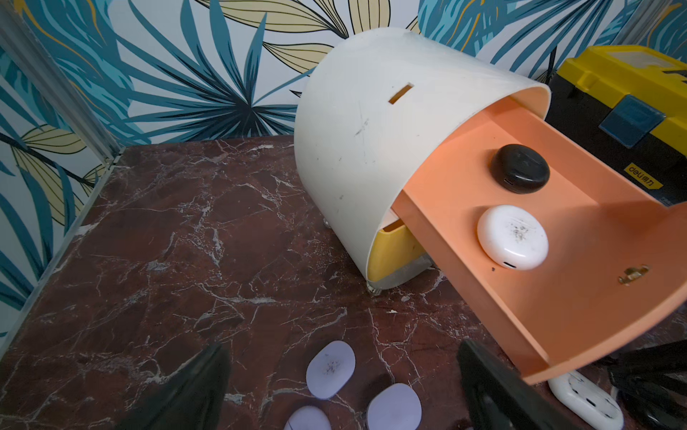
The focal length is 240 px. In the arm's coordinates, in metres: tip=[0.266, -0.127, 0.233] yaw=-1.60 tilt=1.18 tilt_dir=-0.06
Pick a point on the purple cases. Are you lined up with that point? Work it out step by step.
Purple cases: pixel (330, 369)
Going straight down, the gripper lands at: (325, 404)
Offset right in the image ≈ 0.004 m
Offset up in the image ≈ 0.027 m
Image right, in the arm's axes = (cos(yaw), sin(yaw)) = (cos(-1.60), sin(-1.60)) = (-0.029, -1.000)
Image up, in the arm's axes = (-sin(yaw), cos(yaw)) = (1.000, -0.029)
Move = offset right × image right + offset up × image up = 0.004 × (-0.029, -1.000) + 0.027 × (1.000, -0.029) = (0.027, -0.005) m
Goal = tip + move = (0.266, -0.127) + (0.027, -0.005) = (0.293, -0.132) m
Distance to move = √(0.027² + (-0.005)²) = 0.027 m
Lined up (within 0.02 m)? 0.027 ≥ 0.02, so no
